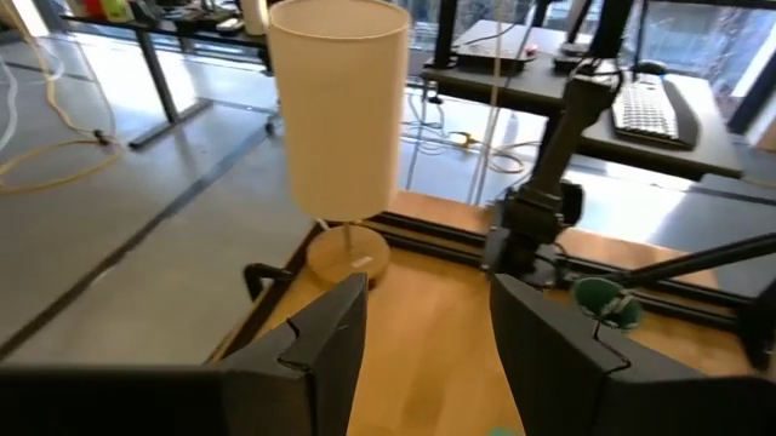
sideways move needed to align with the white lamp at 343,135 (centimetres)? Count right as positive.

-6.7

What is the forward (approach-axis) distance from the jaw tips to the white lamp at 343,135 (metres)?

0.362

